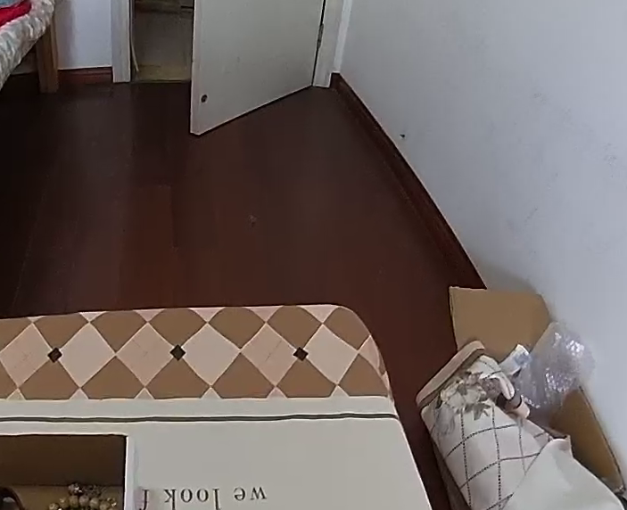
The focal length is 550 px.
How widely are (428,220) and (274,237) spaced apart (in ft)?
1.583

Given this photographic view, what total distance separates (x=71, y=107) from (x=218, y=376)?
1.866m

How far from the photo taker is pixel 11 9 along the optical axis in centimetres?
143.7

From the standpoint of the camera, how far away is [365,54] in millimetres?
2114

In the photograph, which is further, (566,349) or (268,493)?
(566,349)

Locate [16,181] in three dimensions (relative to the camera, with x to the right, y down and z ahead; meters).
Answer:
(-0.900, -0.270, 1.533)

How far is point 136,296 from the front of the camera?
3.987ft

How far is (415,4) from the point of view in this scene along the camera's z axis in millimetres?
1651

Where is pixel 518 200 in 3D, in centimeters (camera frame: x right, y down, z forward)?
(46.9, -14.3, 120.3)

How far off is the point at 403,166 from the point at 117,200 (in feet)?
3.006

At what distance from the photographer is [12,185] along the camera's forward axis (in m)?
1.513

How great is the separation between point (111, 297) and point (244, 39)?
1.122 m

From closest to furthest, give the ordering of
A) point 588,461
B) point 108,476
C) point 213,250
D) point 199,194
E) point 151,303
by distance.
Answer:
point 108,476
point 588,461
point 151,303
point 213,250
point 199,194

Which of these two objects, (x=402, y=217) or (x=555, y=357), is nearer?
(x=555, y=357)

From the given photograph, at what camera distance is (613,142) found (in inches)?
35.46

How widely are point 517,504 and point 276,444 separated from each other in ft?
1.568

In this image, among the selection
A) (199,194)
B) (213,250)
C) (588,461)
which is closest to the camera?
(588,461)

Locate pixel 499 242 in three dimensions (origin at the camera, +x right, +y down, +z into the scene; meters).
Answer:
(0.449, -0.047, 1.286)

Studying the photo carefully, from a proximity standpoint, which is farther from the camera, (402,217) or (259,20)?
(259,20)

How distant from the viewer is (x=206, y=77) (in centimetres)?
177.1

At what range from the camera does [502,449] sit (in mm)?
797

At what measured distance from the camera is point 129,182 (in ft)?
5.221

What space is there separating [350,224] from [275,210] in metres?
0.221
